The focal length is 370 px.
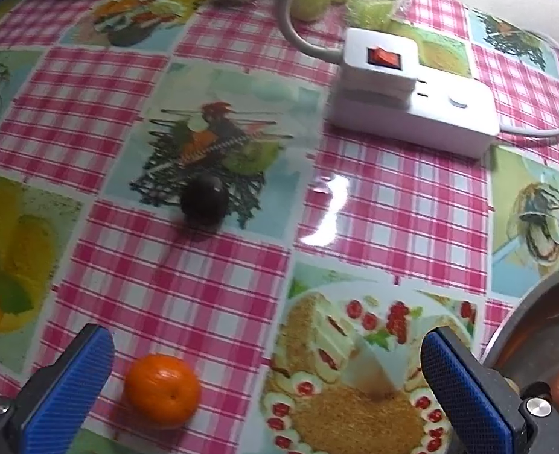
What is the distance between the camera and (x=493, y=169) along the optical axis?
0.759 ft

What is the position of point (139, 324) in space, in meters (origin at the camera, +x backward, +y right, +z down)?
(-0.180, -0.073, 0.051)

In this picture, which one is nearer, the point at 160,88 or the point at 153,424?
the point at 153,424

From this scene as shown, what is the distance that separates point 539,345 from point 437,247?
9.8cm

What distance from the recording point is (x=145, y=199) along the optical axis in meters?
0.21

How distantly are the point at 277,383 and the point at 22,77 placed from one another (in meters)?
0.31

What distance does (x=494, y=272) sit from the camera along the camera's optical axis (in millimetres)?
202

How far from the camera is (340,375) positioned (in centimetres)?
17.7

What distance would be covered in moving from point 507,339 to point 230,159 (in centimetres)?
18.6

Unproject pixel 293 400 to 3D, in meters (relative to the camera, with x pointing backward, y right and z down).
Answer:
(-0.171, 0.008, 0.087)

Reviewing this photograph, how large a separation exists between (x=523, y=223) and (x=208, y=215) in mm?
207

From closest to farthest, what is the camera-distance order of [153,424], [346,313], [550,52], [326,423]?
[153,424]
[326,423]
[346,313]
[550,52]

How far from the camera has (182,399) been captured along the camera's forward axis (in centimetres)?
14.5

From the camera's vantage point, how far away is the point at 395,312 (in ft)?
0.62

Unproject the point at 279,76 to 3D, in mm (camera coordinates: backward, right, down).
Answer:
(-247, 1, -106)

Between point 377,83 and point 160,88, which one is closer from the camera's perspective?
point 377,83

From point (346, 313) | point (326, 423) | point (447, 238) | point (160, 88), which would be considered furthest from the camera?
point (160, 88)

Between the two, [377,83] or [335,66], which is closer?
[377,83]

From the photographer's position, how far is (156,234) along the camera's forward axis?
199 mm

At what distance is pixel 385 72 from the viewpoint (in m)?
0.19

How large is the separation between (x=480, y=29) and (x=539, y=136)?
14.3 centimetres

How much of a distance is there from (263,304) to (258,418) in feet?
0.20

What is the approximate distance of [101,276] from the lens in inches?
7.39
